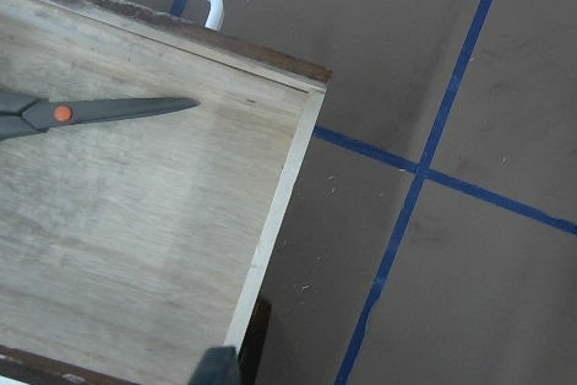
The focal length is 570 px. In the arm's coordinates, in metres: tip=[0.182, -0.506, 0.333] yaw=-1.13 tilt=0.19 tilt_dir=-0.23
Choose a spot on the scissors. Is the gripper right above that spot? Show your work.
Scissors: at (1, 115)
Where the gripper would land: (338, 235)
Offset right in the image ≈ -0.212 m
Offset up in the image ≈ 0.092 m
Image right, in the arm's axes = (cos(yaw), sin(yaw)) = (cos(-1.13), sin(-1.13)) = (0.427, -0.904)
Image up, in the arm's axes = (-sin(yaw), cos(yaw)) = (0.904, 0.427)
Move = offset right × image right + offset up × image up = -0.212 × (0.427, -0.904) + 0.092 × (0.904, 0.427) = (-0.007, 0.231) m
Goal = tip + move = (0.182, -0.506) + (-0.007, 0.231) = (0.175, -0.275) m
Distance to move = √((-0.007)² + 0.231²) = 0.231 m
Lined up (within 0.02 m)? 0.231 ≥ 0.02, so no
